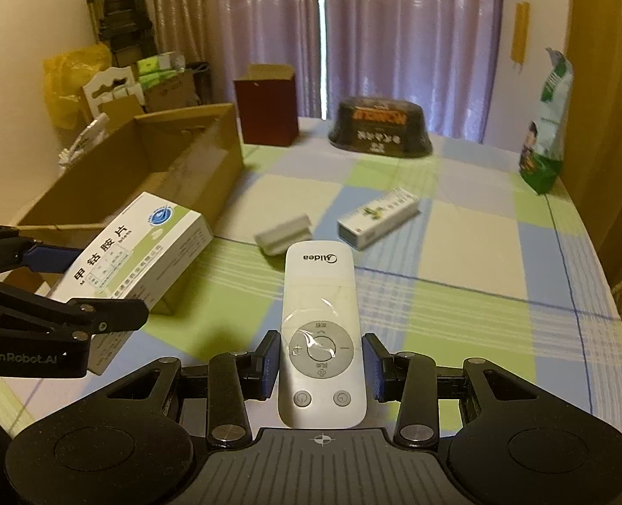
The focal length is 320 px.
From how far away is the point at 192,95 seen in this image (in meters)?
1.33

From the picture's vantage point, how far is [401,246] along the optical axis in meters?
0.41

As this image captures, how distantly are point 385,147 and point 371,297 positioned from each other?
353mm

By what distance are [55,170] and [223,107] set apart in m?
1.47

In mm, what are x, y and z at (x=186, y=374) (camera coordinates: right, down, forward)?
(-38, 36, 87)

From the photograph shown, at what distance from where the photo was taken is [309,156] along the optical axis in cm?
60.0

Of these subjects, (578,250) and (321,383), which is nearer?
(321,383)

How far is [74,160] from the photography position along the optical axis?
92.2cm

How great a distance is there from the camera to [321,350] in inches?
5.26

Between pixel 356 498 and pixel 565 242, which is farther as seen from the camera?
pixel 565 242

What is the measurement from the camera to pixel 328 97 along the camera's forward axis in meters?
1.51

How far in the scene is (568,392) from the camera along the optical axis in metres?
0.23

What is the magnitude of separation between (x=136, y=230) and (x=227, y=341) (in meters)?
0.16

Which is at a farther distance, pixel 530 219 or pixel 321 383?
pixel 530 219

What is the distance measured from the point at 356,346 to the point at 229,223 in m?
0.36

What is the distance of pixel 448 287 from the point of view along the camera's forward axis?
350mm

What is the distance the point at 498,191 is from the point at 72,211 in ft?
2.29

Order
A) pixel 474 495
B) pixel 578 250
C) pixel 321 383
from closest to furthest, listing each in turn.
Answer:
pixel 474 495 < pixel 321 383 < pixel 578 250

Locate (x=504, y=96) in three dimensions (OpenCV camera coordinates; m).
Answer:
(0.734, -0.610, 0.963)

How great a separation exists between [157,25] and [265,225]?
197.1 cm

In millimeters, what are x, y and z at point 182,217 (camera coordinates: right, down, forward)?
(-83, -23, 196)

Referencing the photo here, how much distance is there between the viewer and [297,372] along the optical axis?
127 millimetres

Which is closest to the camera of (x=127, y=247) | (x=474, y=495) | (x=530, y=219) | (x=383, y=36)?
(x=474, y=495)
